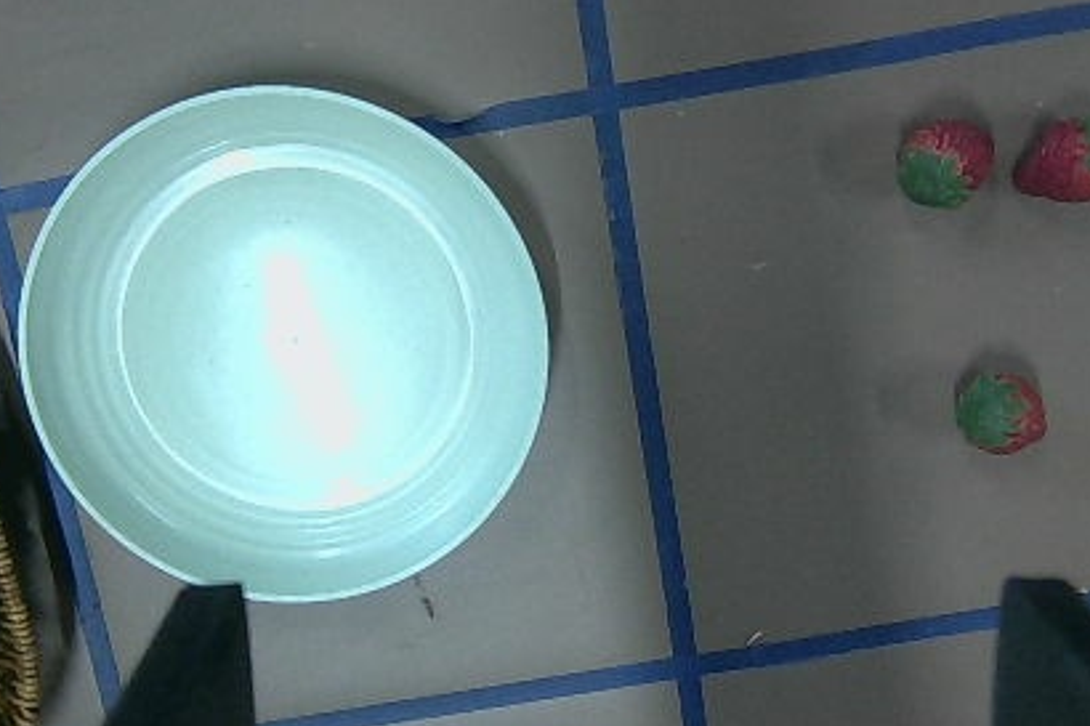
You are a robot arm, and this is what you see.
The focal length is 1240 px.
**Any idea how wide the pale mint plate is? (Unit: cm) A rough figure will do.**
19

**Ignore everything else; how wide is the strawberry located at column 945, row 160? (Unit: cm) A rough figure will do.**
3

